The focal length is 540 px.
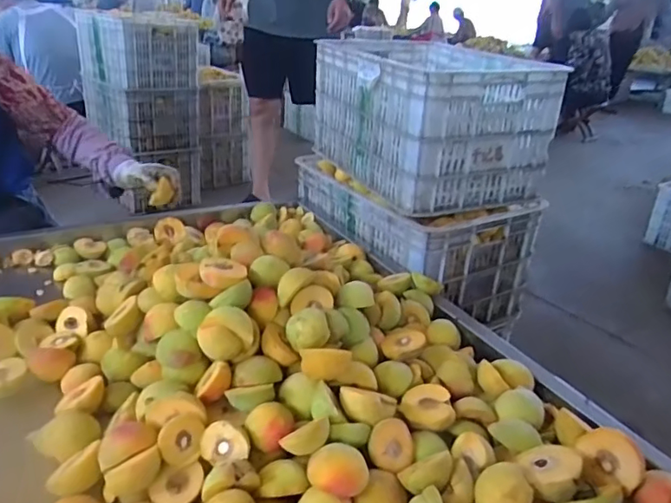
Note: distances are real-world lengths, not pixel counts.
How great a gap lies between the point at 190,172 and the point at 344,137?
1444mm

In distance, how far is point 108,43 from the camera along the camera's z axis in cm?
226.0

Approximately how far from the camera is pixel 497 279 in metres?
1.194

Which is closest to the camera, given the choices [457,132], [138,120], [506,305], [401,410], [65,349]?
[401,410]

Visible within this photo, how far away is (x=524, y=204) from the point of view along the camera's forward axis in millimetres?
1214

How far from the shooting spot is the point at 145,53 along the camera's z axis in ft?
7.373

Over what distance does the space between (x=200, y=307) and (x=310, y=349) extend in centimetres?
16.4

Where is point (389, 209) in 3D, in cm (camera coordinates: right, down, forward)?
(11.0, -8.5, 110.3)

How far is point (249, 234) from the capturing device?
81.0cm

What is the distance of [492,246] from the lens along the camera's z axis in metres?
1.154

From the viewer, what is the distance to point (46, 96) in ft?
4.036

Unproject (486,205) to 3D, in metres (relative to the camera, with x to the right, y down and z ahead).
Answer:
(0.323, -0.099, 1.160)

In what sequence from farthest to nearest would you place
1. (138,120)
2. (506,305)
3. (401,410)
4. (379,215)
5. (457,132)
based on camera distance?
1. (138,120)
2. (506,305)
3. (379,215)
4. (457,132)
5. (401,410)

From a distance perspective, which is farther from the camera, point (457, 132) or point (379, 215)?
point (379, 215)

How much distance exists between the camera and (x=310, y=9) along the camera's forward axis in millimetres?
2352

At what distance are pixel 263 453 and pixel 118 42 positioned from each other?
6.927ft

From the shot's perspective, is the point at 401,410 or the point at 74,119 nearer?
the point at 401,410

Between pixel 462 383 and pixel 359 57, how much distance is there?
727 millimetres

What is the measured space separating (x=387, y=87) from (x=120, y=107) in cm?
162.8

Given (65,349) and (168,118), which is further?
(168,118)

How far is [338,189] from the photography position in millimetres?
1257

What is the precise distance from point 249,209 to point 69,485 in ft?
2.641

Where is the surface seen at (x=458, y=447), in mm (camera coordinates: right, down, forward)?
(144, 230, 636)
